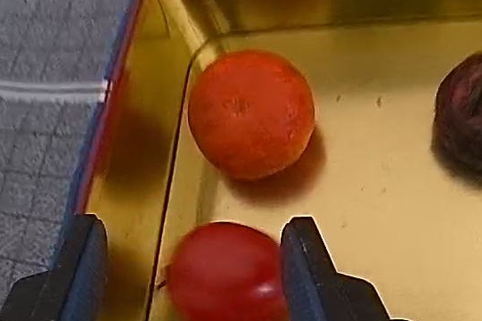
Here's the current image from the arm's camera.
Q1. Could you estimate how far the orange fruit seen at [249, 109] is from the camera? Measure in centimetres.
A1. 15 cm

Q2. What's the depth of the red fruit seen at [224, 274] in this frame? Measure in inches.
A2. 5 in

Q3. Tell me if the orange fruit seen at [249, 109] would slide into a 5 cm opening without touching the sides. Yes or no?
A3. Yes

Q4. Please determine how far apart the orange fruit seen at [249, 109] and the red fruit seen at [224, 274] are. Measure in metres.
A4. 0.05 m

